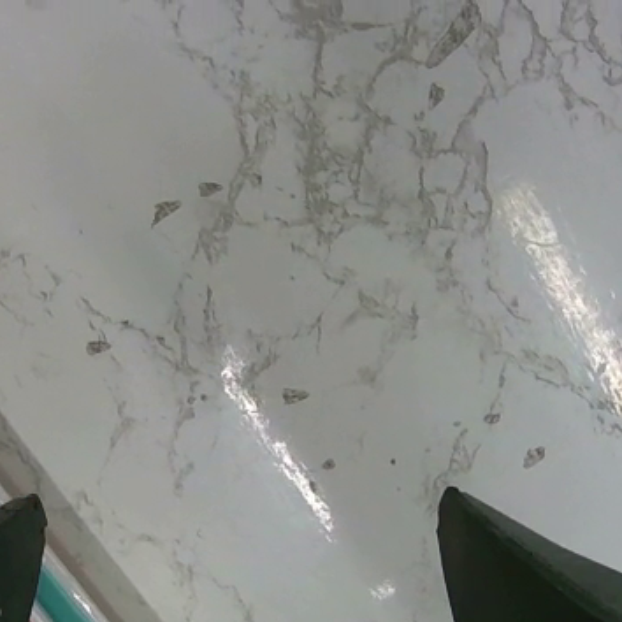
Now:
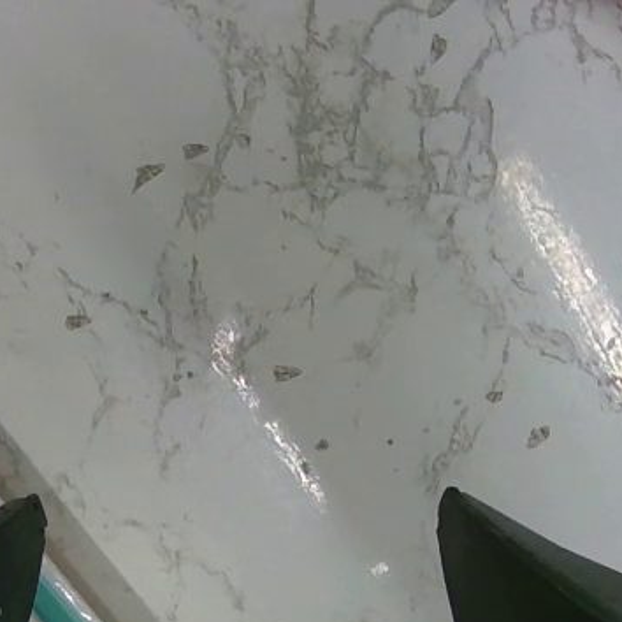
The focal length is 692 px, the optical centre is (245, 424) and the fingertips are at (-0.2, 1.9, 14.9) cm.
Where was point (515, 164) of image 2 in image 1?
[509, 202]
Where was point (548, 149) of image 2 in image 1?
[539, 188]
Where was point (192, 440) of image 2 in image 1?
[205, 459]
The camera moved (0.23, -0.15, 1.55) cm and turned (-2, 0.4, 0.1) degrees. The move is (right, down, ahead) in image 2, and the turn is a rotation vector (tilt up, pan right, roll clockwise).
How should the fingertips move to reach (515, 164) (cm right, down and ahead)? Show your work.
Same point in image 1: (509, 202)
Lens distortion: small, but there's too little parallax to triangulate reliably
Depth ≈ 24.7 cm
Right of the camera ≈ 9.8 cm
Down from the camera ≈ -9.4 cm
Offset = (right, down, depth) − fingertips = (9.8, -9.4, 24.7) − (-0.2, 1.9, 14.9) = (10.0, -11.3, 9.8) cm
Between the fingers? no
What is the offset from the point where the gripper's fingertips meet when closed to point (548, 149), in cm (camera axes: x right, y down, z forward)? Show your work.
Same point in image 1: (539, 188)
Lens distortion: small, but there's too little parallax to triangulate reliably
Depth ≈ 24.4 cm
Right of the camera ≈ 10.8 cm
Down from the camera ≈ -9.8 cm
Offset = (right, down, depth) − fingertips = (10.8, -9.8, 24.4) − (-0.2, 1.9, 14.9) = (11.0, -11.7, 9.5) cm
Between the fingers? no
